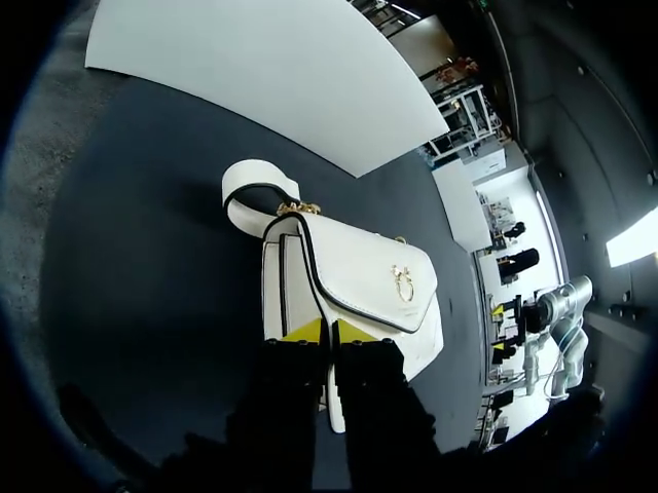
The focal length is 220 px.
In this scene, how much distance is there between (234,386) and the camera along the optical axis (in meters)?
0.109

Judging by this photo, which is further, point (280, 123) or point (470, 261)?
point (470, 261)

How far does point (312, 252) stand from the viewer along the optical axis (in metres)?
0.123

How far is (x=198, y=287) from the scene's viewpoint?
4.56 inches

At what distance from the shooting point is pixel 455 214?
708 mm

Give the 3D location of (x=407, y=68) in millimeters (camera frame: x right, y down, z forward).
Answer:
(67, -150, 130)

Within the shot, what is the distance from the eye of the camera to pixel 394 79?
143 mm

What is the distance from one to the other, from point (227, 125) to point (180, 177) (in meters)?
0.073

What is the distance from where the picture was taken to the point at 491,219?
4541 mm

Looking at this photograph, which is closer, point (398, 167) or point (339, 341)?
point (339, 341)

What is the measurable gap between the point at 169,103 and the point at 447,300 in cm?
61.1

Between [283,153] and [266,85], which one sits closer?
[266,85]

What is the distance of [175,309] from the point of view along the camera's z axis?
0.329 feet

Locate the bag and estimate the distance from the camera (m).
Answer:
(350, 278), 0.131 m

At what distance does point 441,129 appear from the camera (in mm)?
197

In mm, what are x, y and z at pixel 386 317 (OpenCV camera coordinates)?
(39, 50, 138)

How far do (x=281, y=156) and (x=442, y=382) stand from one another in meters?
0.499

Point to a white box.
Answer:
(258, 62)

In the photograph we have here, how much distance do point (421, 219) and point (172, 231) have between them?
0.469 metres

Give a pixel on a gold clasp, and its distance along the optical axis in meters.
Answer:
[403, 282], 0.166 meters
